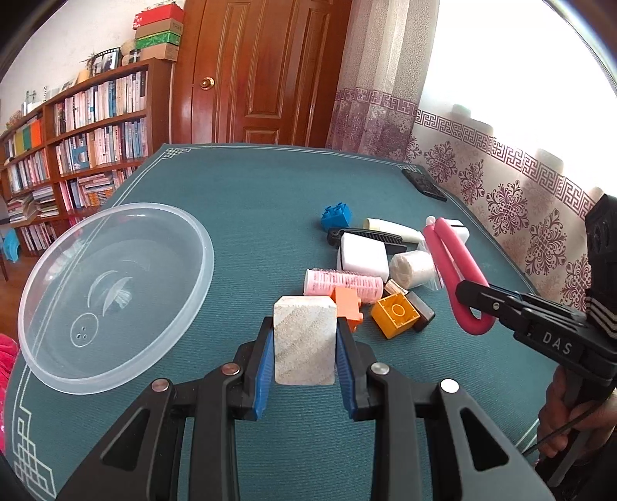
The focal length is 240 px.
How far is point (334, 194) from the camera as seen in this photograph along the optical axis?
0.386 metres

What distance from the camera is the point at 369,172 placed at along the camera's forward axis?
1.682 ft

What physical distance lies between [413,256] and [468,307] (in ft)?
0.302

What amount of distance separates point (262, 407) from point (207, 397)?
0.020 metres

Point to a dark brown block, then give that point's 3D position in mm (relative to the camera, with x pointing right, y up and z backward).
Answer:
[422, 316], at (109, -49, -195)

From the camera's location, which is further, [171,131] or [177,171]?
[171,131]

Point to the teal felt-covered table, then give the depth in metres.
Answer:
(251, 200), 0.332 metres

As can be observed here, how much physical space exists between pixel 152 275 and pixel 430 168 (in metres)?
0.768

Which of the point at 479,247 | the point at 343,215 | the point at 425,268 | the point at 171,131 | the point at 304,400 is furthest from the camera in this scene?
the point at 171,131

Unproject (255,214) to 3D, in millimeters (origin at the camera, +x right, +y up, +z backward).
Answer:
(-64, 64, -306)

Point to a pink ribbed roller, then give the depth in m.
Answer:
(343, 281), 0.204 m

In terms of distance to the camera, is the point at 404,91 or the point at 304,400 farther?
the point at 404,91

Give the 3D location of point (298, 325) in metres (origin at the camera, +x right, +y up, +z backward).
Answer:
(-0.003, -0.029, -0.106)

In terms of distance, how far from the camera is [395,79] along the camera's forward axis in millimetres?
491

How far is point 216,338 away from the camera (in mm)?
169

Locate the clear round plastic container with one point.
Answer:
(112,293)

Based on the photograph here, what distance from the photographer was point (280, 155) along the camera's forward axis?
508 millimetres

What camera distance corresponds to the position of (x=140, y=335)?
0.152m

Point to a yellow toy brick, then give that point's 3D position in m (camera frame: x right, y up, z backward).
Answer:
[395, 314], at (0.079, -0.044, -0.189)

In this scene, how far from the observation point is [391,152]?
66.4 cm

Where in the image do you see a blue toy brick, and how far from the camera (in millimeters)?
(336, 217), 280 millimeters

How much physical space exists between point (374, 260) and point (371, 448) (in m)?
0.171

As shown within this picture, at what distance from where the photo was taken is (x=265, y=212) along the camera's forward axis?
313 millimetres
